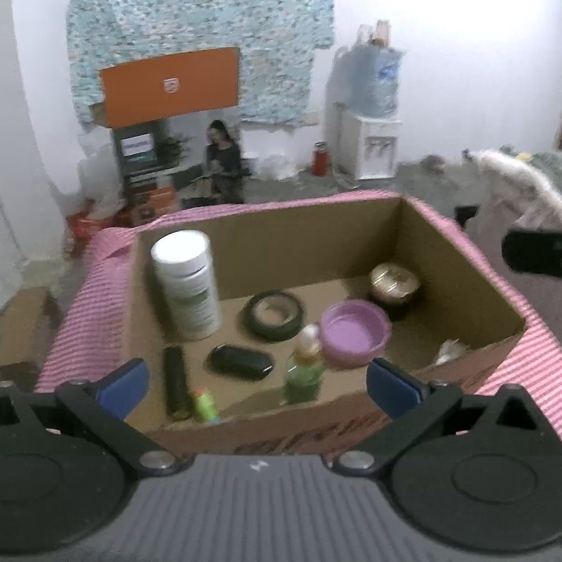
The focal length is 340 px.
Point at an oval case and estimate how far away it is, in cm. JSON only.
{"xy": [240, 361], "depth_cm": 30.9}
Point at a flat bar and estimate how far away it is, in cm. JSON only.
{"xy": [176, 388], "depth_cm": 28.4}
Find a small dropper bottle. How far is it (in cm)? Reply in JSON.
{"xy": [305, 368], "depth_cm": 24.6}
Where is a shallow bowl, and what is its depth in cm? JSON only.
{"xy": [354, 331], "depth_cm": 34.1}
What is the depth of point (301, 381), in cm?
25.3
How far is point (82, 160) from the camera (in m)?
1.341
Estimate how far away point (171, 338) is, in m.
0.346
